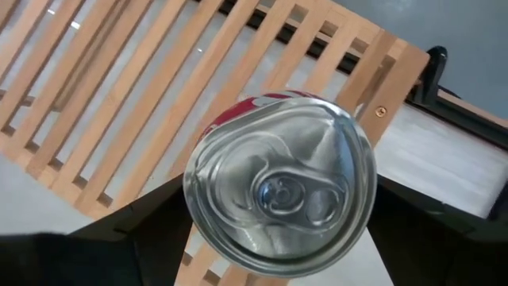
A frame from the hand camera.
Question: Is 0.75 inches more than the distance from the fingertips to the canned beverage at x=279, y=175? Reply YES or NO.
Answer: NO

